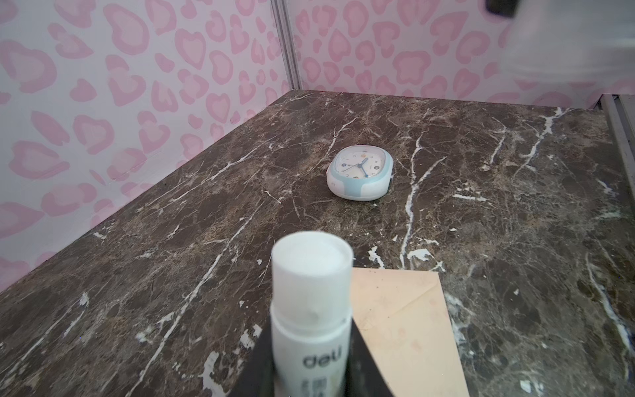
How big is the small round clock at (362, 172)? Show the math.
True size ≈ 9.1 cm
Opposite edges: (329, 166), (390, 178)
Size in pixels = √((390 − 329)² + (178 − 166)²) = 62 px
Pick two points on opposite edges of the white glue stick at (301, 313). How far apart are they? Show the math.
True size ≈ 2.3 cm
Opposite edges: (270, 313), (351, 315)
Size in pixels = √((351 − 270)² + (315 − 313)²) = 81 px
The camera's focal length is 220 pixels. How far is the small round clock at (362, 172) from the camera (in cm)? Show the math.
Distance from the camera = focal length × true size ÷ size in pixels = 220 × 9.1 ÷ 62 = 32.3 cm
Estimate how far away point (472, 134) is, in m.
0.402
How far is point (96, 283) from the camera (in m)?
0.324
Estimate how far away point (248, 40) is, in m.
0.615
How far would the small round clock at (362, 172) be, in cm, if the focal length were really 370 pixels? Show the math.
Distance from the camera = focal length × true size ÷ size in pixels = 370 × 9.1 ÷ 62 = 54.3 cm
